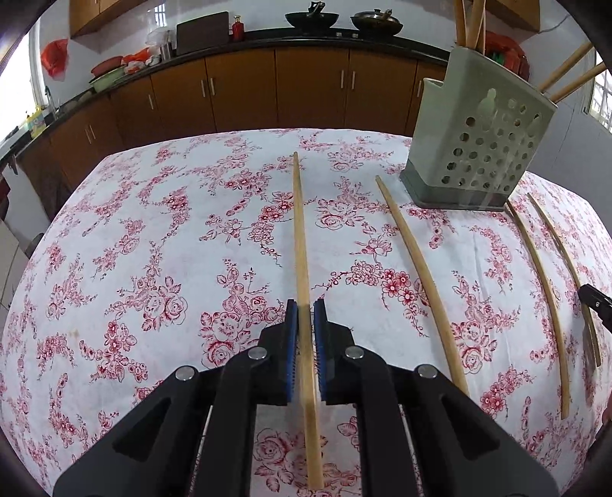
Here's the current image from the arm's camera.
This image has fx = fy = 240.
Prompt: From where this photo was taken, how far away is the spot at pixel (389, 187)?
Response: approx. 200 millimetres

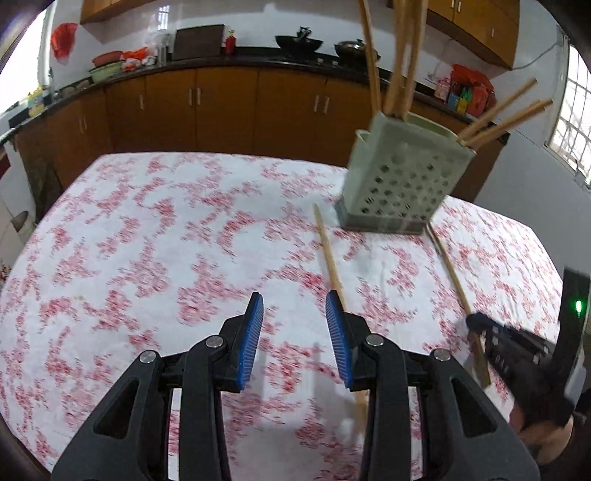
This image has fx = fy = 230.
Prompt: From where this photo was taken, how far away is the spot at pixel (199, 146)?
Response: approx. 1294 millimetres

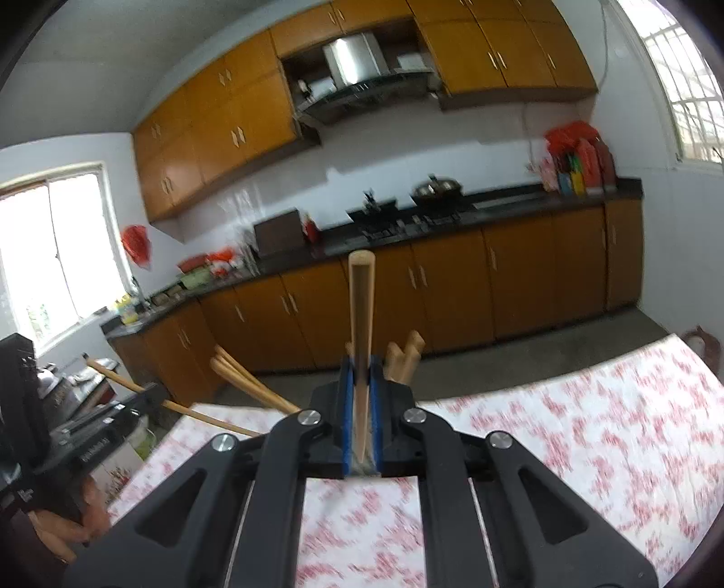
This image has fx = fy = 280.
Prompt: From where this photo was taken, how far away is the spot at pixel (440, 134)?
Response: approx. 1565 millimetres

